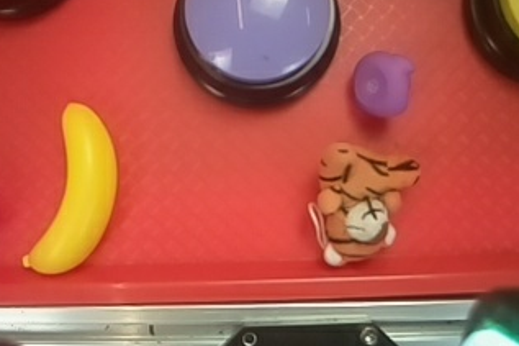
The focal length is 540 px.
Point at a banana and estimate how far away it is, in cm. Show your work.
Location: (77, 228)
Edge pixels: (57, 272), (99, 119)
Size in the image = √((99 - 57)² + (272 - 119)²) = 159 px
Physical size ≈ 8.0 cm
Depth = focal length · physical size / size in the image = 540 · 8.0 / 159 = 27.2 cm
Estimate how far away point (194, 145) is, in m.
0.290
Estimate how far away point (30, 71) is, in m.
0.290
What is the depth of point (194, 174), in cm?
28.9
